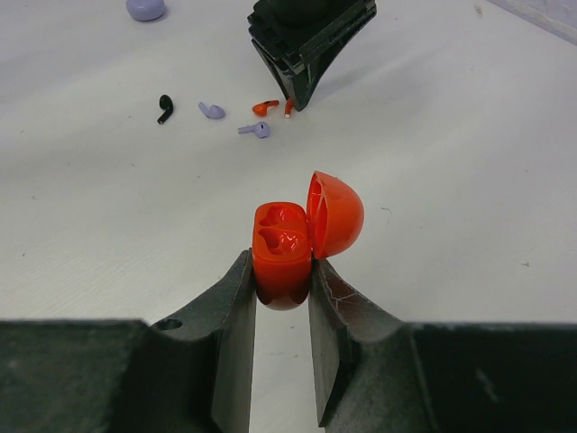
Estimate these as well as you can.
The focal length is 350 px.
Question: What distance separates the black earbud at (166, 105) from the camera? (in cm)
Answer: Roughly 37.4 cm.

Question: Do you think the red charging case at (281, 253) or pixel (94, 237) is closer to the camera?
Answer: The red charging case at (281, 253) is closest.

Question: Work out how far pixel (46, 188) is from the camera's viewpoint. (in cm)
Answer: About 32.5 cm from the camera.

